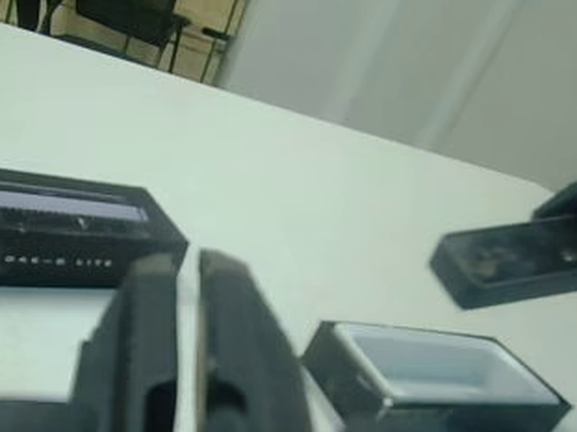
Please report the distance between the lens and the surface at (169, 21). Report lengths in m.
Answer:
2.264 m
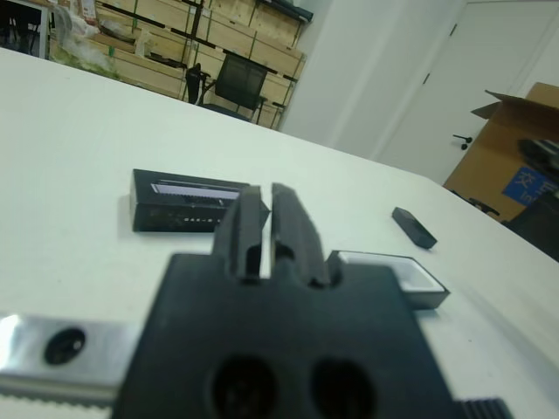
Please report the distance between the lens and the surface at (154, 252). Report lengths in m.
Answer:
0.168 m
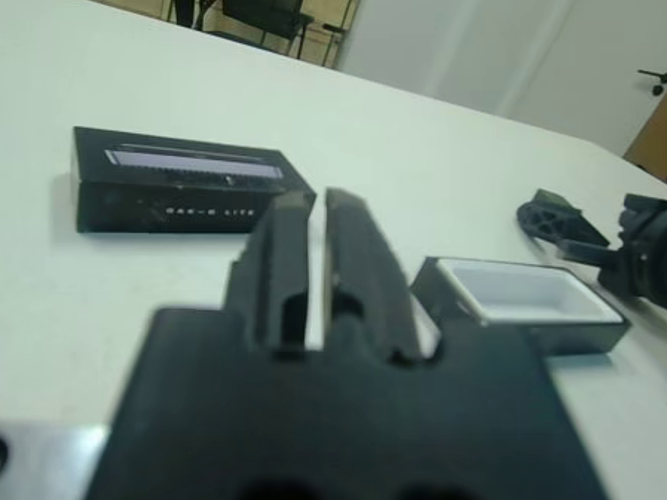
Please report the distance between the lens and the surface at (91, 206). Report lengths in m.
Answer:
0.166 m
